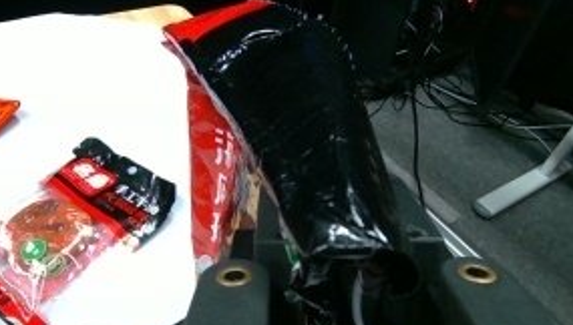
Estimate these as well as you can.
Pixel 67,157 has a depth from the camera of 1.3 ft.
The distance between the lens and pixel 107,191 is 1.2 ft.
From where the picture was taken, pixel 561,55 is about 5.6 ft away.
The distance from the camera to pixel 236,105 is 0.3 ft.
